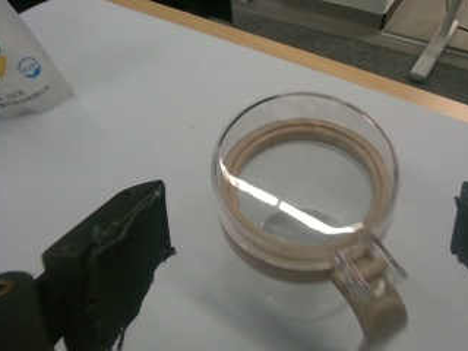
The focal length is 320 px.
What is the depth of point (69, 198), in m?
0.251
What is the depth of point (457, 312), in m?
0.192
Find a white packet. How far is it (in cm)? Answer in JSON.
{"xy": [21, 85], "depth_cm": 28.3}
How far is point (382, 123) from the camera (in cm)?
28.4
